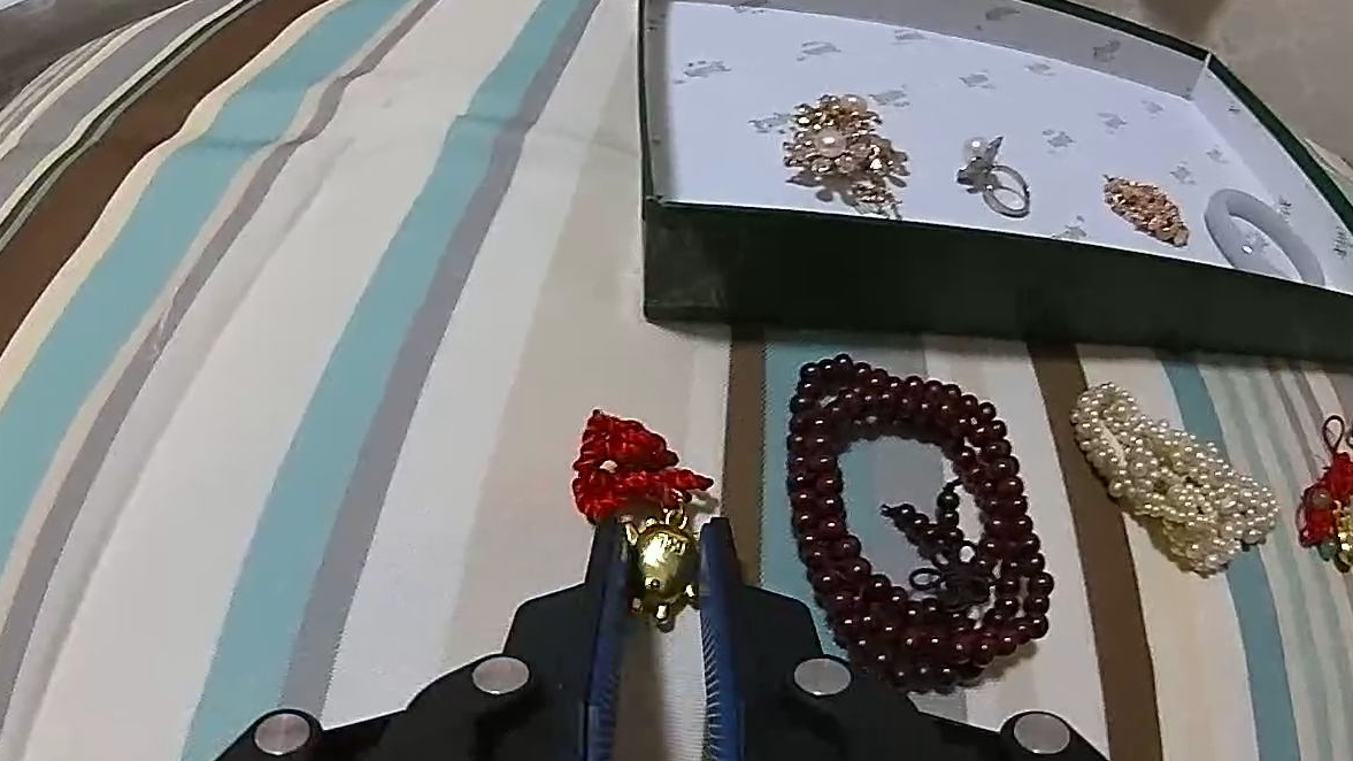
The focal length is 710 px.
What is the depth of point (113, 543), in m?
0.115
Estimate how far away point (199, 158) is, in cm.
20.1
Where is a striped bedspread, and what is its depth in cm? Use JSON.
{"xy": [201, 409], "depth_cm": 13.9}
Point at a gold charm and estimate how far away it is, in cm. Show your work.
Location: (661, 539)
Opposite edges: (659, 517), (668, 628)
Apparent size = sqrt((668 - 659)**2 + (628 - 517)**2) = 111 px
Physical size ~ 2.1 cm
Depth = focal length * physical size / apparent size = 710 * 2.1 / 111 = 13.4 cm
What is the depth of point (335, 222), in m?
0.182
